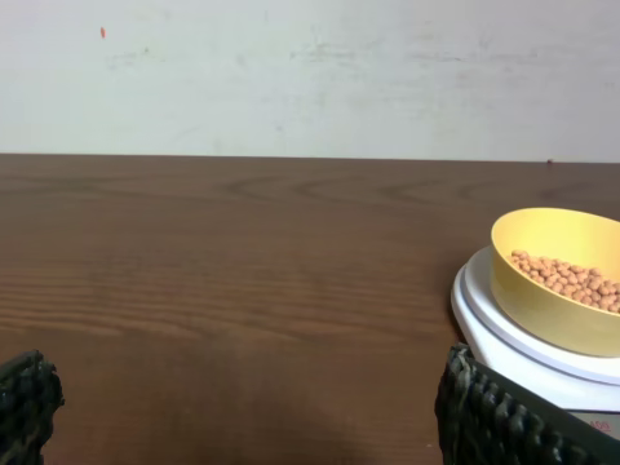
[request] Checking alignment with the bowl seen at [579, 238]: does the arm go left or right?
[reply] Right
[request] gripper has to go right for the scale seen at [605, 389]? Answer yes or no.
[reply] Yes
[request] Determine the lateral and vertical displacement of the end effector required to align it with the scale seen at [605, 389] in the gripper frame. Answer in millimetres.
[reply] Right by 218 mm, then down by 126 mm
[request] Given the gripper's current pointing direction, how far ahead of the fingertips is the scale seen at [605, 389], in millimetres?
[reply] 117 mm
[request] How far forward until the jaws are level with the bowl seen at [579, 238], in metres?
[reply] 0.210 m
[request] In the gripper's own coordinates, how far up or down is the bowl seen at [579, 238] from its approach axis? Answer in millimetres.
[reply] Down by 70 mm
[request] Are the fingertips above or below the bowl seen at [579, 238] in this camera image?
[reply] Below
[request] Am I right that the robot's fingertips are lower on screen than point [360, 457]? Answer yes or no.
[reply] No
